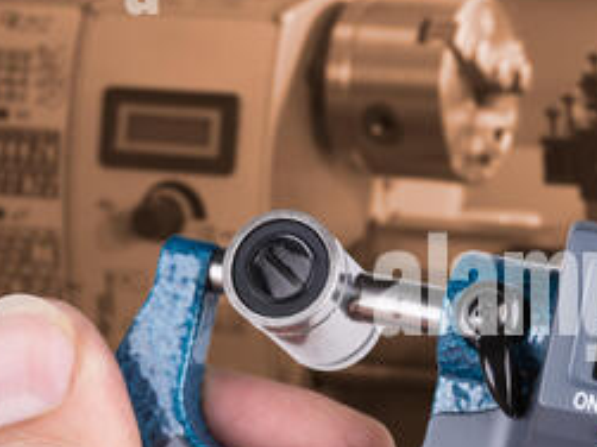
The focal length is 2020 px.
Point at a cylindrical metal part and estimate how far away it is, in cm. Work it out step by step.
Position in the image: (422, 84)
Opposite edges: (319, 77), (522, 91)
Span in pixels = √((522 - 319)² + (91 - 77)²) = 203 px
Real span ≈ 11.8 cm
Depth = focal length × real span / span in pixels = 2020 × 11.8 / 203 = 117.4 cm
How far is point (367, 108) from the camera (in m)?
1.171
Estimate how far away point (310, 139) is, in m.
1.192
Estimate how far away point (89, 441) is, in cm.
60.1
